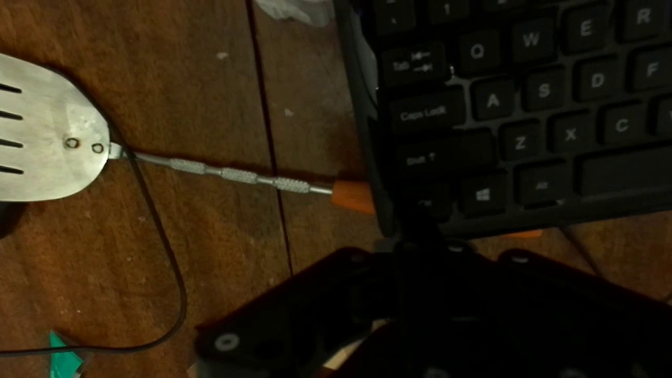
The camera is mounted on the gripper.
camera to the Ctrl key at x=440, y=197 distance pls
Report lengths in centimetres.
~16.5 cm.
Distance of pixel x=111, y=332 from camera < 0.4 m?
Yes.
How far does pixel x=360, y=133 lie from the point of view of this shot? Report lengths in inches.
~6.4 in.
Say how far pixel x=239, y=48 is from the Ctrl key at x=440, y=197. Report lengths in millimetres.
~114 mm.
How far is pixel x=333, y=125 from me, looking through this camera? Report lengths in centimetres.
~18.7 cm.
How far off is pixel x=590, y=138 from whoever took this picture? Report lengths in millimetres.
~153 mm.
